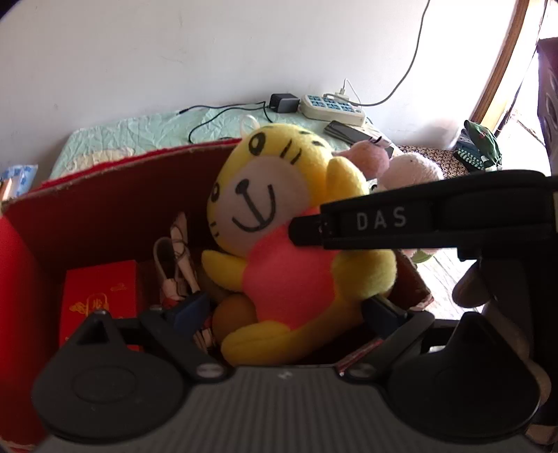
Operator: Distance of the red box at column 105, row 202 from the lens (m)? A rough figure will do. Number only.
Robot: 0.18
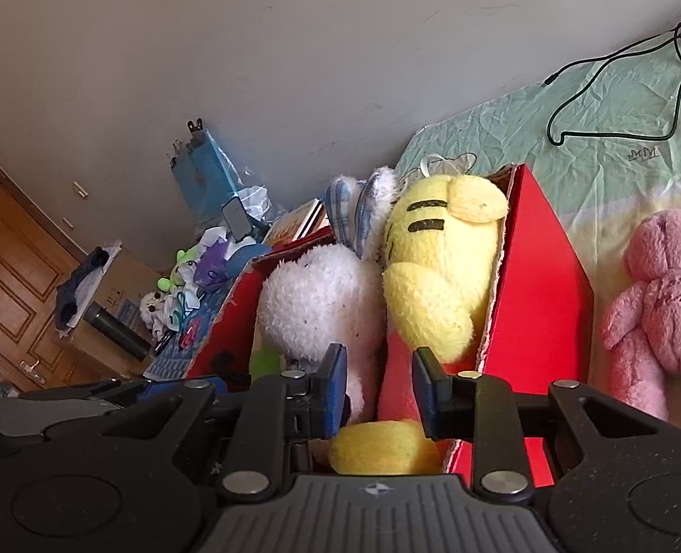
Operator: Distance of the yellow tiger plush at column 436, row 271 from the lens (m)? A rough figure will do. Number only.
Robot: 0.19
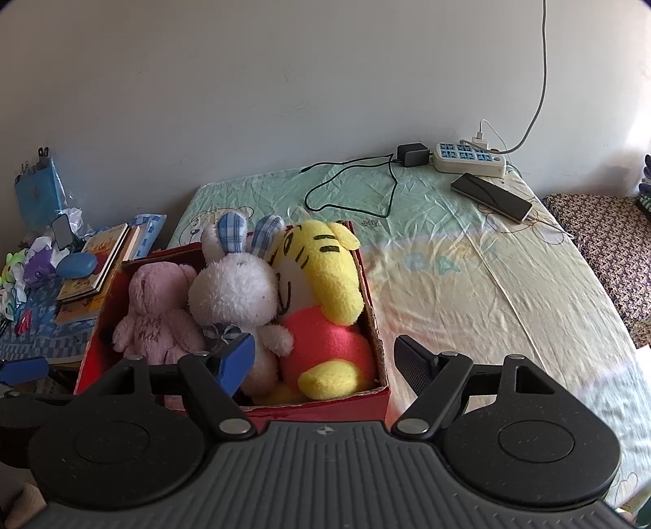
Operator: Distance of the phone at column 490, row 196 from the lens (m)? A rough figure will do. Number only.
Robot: 0.52
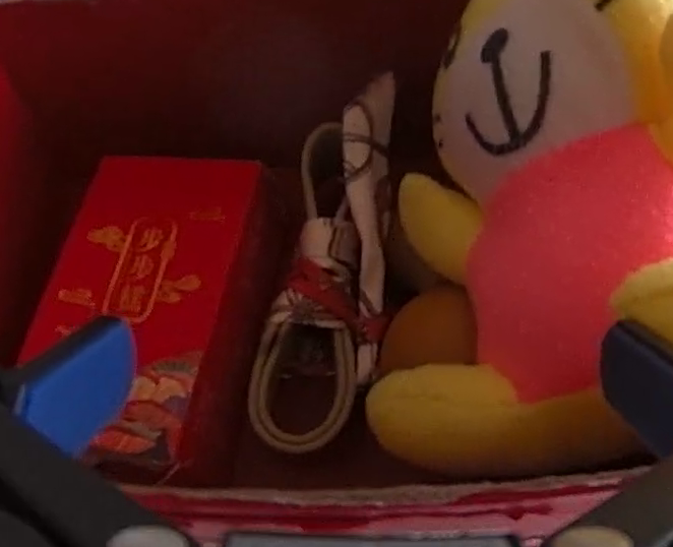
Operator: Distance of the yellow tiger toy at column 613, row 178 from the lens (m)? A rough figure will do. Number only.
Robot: 0.19
